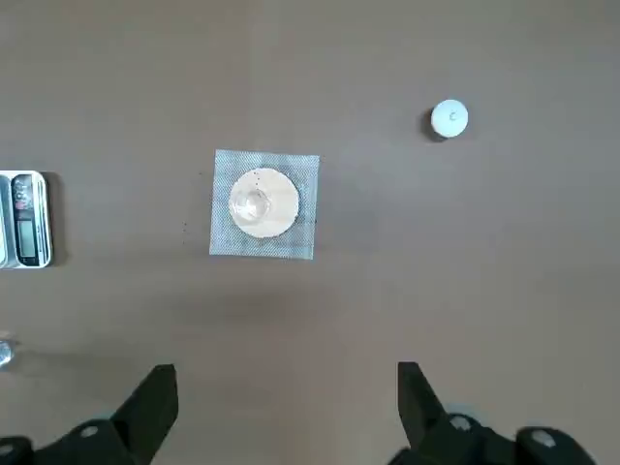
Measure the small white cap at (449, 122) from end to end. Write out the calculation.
Real size ≈ 5.3 cm
Endpoints: (449, 100), (449, 138)
Apparent size = 138 - 100 = 38 px
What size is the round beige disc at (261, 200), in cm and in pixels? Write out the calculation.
Real size ≈ 8.2 cm
Endpoints: (239, 178), (289, 228)
Apparent size = √((289 - 239)² + (228 - 178)²) = 71 px
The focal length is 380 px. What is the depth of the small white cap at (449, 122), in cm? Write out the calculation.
Depth = focal length × real size / apparent size = 380 × 5.3 / 38 = 53.0 cm
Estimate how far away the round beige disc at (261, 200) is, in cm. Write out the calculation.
Depth = focal length × real size / apparent size = 380 × 8.2 / 71 = 43.9 cm
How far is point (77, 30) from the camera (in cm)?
55.9
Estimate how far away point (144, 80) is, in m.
0.56
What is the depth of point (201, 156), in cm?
57.2
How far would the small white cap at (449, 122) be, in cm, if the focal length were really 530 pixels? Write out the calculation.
Depth = focal length × real size / apparent size = 530 × 5.3 / 38 = 73.9 cm
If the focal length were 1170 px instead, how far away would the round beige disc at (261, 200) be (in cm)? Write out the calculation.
Depth = focal length × real size / apparent size = 1170 × 8.2 / 71 = 135.1 cm
